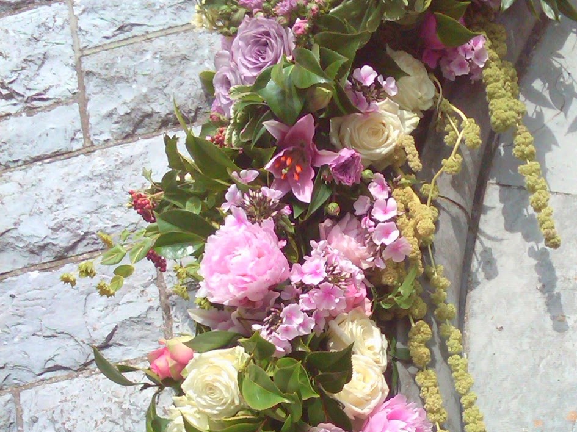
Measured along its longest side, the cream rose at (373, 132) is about 0.093m.
